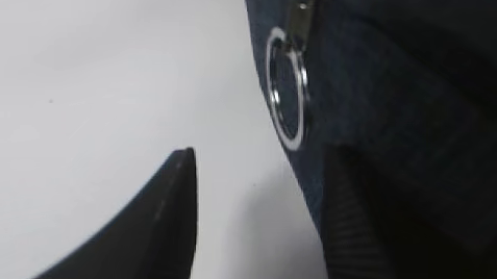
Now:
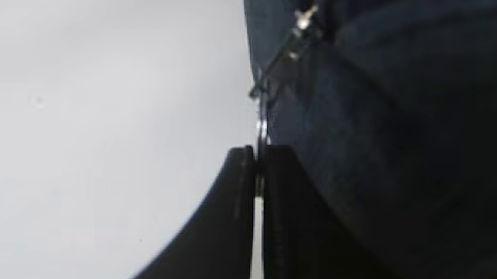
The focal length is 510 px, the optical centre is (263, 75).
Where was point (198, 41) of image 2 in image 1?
[204, 41]
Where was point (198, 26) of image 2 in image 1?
[203, 27]
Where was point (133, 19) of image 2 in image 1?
[141, 23]
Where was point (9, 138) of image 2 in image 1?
[22, 137]
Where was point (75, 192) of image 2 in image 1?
[86, 185]
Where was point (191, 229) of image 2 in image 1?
on the gripper
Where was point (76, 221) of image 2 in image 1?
[87, 213]
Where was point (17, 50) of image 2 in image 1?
[29, 56]
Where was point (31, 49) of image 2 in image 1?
[43, 54]
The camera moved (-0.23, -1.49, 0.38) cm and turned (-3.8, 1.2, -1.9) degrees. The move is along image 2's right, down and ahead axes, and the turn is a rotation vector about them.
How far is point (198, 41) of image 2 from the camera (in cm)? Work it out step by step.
Same point in image 1: (204, 41)
Lens distortion: small
Corrected for the turn = (204, 41) rotated by (3.8, -1.2, 1.9) degrees = (194, 5)
Shift in y = 5 - 41 = -36 px
Pixels from centre = 5 - 75 = -70 px
Depth = (focal length * move down - pixels from centre * move ahead) / shift = (510 * (-1.49) - (-70) * 0.38) / (-36) = (-759.9 - (-26.6)) / (-36) = -733.3 / (-36) = 20.4 cm
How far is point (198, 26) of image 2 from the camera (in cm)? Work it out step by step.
Same point in image 1: (203, 27)
Lens distortion: small
Corrected for the turn = (203, 27) rotated by (3.8, -1.2, 1.9) degrees = (194, -10)
Shift in y = -10 - 26 = -36 px
Pixels from centre = -10 - 75 = -85 px
Depth = (focal length * move down - pixels from centre * move ahead) / shift = (510 * (-1.49) - (-85) * 0.38) / (-36) = (-759.9 - (-32.3)) / (-36) = -727.6 / (-36) = 20.2 cm
